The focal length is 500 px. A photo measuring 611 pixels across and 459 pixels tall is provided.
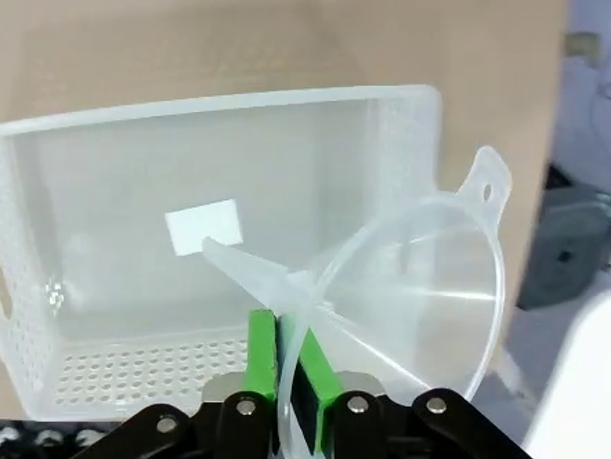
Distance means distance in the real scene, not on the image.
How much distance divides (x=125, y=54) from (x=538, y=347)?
1.801 m

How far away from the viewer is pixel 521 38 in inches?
13.58

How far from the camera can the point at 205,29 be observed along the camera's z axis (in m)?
0.302

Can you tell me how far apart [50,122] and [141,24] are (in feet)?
0.321

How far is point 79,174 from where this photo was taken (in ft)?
1.055

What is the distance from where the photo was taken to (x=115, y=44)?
0.293 meters

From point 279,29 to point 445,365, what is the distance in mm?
232

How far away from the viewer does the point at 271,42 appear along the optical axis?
313mm

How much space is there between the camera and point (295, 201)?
0.363 meters

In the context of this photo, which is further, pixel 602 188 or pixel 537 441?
pixel 602 188

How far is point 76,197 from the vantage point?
327mm

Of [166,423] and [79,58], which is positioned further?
[79,58]

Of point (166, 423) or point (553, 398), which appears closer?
point (166, 423)

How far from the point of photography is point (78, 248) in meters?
0.342

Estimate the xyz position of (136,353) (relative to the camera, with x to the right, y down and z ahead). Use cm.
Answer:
(-13.4, 9.9, 37.6)

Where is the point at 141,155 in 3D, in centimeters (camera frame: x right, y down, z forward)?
(-11.1, -5.0, 32.6)

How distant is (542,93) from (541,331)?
5.038 ft
